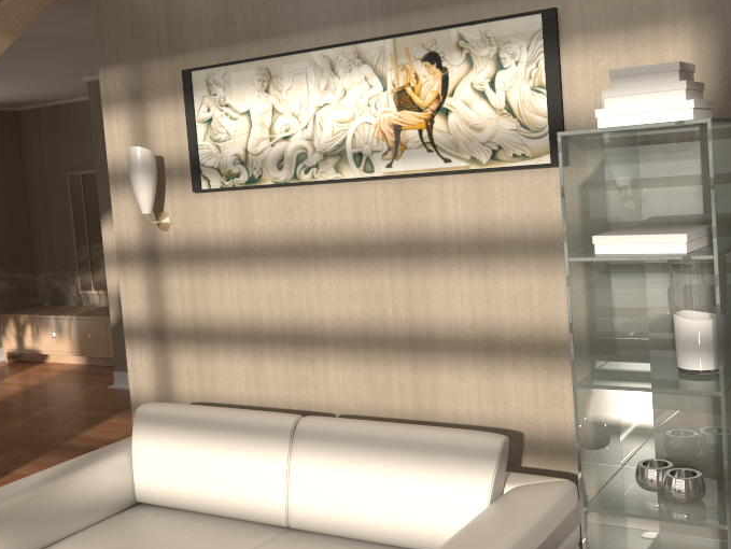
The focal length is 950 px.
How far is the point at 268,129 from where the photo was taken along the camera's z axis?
3.57 meters

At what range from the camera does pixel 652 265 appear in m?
2.66

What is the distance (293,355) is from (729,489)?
1.79 metres

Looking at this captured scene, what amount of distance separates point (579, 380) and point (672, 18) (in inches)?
44.2

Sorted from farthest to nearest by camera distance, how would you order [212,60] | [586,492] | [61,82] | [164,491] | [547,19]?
[61,82] → [212,60] → [164,491] → [547,19] → [586,492]

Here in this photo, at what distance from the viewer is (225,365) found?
3.85m

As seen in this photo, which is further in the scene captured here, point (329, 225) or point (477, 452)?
point (329, 225)

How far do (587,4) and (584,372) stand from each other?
1161 millimetres

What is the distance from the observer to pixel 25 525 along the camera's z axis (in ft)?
10.1

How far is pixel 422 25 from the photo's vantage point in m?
3.21

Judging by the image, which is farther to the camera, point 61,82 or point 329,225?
point 61,82

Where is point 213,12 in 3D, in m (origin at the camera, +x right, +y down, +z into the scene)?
(-0.59, -1.01, 3.64)

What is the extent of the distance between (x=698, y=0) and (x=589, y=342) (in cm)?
105

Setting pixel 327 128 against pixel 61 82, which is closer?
pixel 327 128

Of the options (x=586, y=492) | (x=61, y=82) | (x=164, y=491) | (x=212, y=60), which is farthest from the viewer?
(x=61, y=82)

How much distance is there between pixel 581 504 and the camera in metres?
2.48

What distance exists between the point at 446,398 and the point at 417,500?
1.77 ft

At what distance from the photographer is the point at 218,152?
371cm

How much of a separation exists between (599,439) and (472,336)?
29.9 inches

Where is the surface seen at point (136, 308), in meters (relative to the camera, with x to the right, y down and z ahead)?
(-0.99, 0.15, 4.06)

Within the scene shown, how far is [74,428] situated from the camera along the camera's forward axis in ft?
20.3

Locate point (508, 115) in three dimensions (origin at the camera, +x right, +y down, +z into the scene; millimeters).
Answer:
(460, -512, 3086)

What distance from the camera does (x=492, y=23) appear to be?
3070mm
